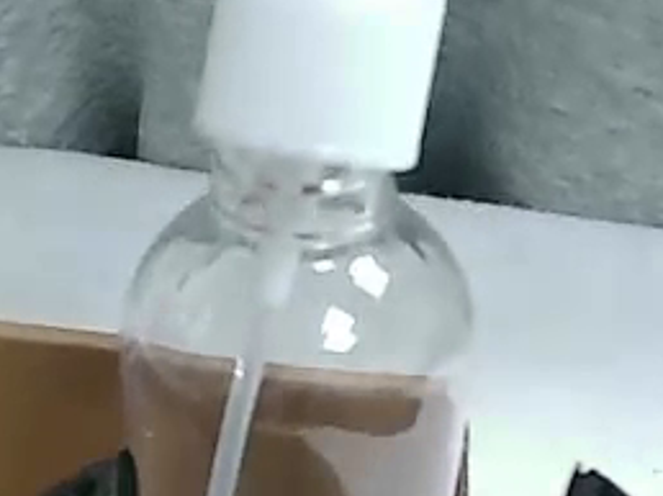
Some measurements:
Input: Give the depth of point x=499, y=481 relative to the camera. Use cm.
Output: 26cm
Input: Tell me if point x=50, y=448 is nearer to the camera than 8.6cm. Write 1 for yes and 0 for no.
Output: 0
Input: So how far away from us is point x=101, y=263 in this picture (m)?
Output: 0.32m
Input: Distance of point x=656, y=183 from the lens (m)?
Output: 0.34m
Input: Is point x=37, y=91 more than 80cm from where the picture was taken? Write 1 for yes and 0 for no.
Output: 0
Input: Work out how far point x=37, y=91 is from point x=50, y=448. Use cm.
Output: 17cm
